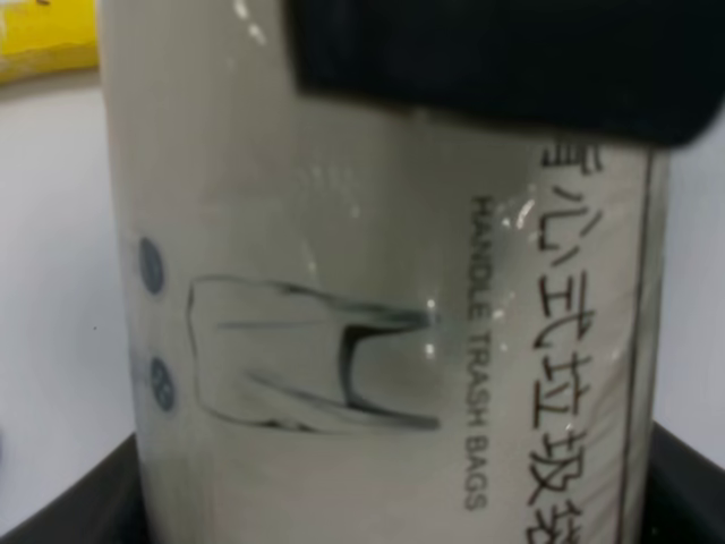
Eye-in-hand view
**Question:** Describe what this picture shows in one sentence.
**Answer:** A close-up of a pale, plastic-wrapped package of handle trash bags, turned sideways with Chinese and English text and a drawing of a bag, with dark gripper parts around it and a yellow object at the upper left on a white surface.

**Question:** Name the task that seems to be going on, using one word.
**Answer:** Grasping

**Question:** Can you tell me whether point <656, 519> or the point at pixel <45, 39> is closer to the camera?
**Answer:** point <656, 519>

